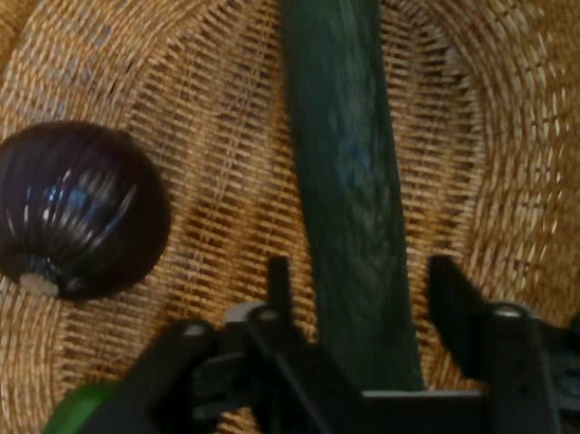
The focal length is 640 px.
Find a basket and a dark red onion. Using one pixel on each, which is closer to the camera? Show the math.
Basket: pixel (201, 86), depth ≈ 31.6 cm
Dark red onion: pixel (68, 206), depth ≈ 24.4 cm
Comparison: 24.4 < 31.6
Closer to the camera: dark red onion
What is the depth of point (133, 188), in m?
0.253
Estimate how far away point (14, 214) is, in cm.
24.6
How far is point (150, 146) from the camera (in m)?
0.316
